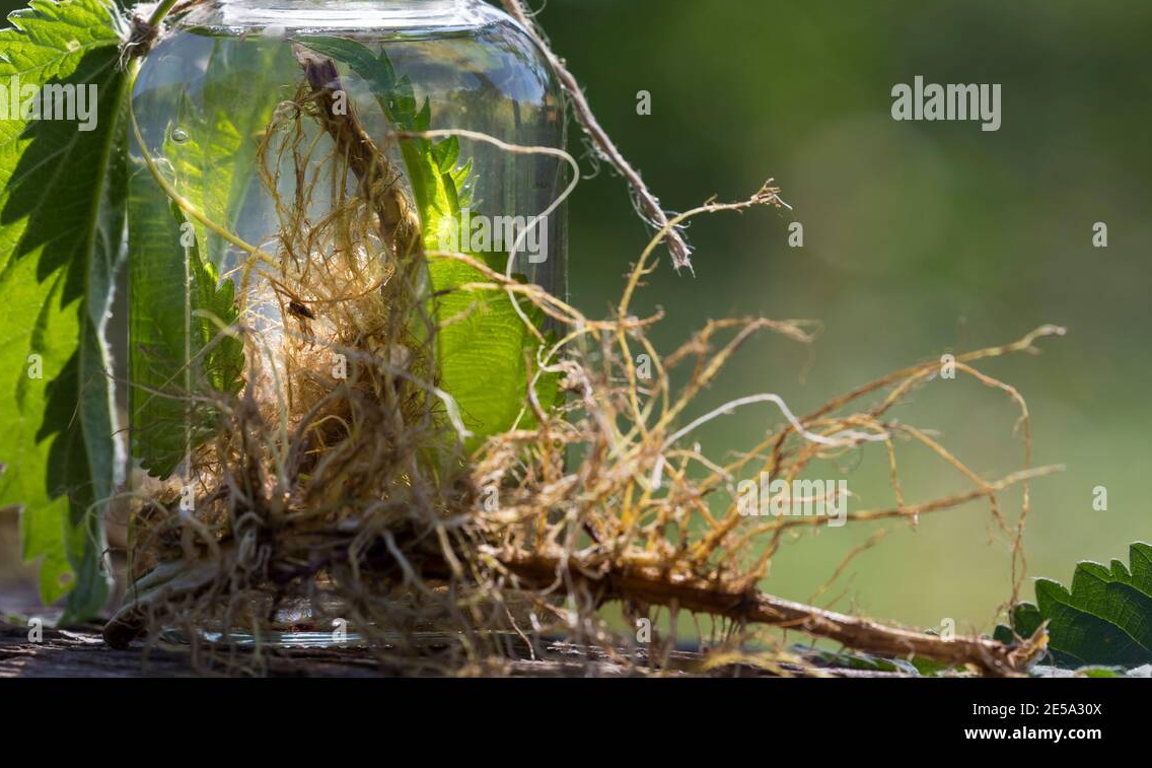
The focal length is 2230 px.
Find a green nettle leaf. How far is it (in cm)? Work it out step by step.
Pixel: (34, 271)
Edges: (29, 7), (45, 598)
Size in pixels = sqrt((45 - 29)**2 + (598 - 7)**2) = 591 px
Physical size ~ 10.3 cm
Depth = focal length * physical size / size in pixels = 2230 * 10.3 / 591 = 38.9 cm
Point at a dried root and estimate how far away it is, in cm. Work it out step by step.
Pixel: (514, 500)
Edges: (224, 421), (1021, 547)
Size in pixels = sqrt((1021 - 224)**2 + (547 - 421)**2) = 807 px
Physical size ~ 12.2 cm
Depth = focal length * physical size / size in pixels = 2230 * 12.2 / 807 = 33.7 cm
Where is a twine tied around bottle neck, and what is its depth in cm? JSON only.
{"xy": [514, 9], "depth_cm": 38.7}
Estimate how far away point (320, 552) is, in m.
0.33
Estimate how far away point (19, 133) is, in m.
0.38
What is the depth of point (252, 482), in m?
0.34
